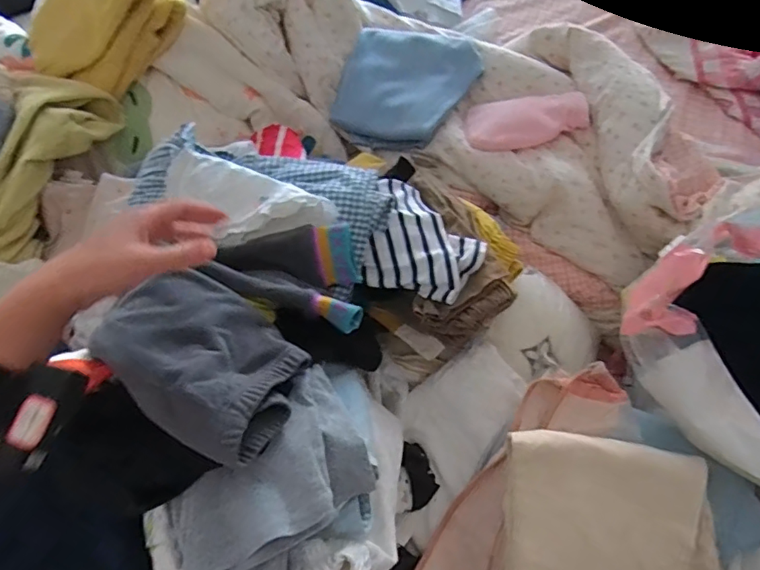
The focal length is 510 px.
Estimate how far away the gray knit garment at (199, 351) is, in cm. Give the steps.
Edges: (93, 357), (310, 357)
True size ~ 20.9 cm
Apparent size = 310 - 93 = 217 px
Distance = focal length * true size / apparent size = 510 * 20.9 / 217 = 49.1 cm
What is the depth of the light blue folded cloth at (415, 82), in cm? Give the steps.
Edges: (341, 72), (482, 72)
True size ~ 23.4 cm
Apparent size = 482 - 341 = 141 px
Distance = focal length * true size / apparent size = 510 * 23.4 / 141 = 84.6 cm
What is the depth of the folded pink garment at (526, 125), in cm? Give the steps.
Edges: (465, 133), (589, 112)
True size ~ 19.4 cm
Apparent size = sqrt((589 - 465)**2 + (133 - 112)**2) = 126 px
Distance = focal length * true size / apparent size = 510 * 19.4 / 126 = 78.5 cm
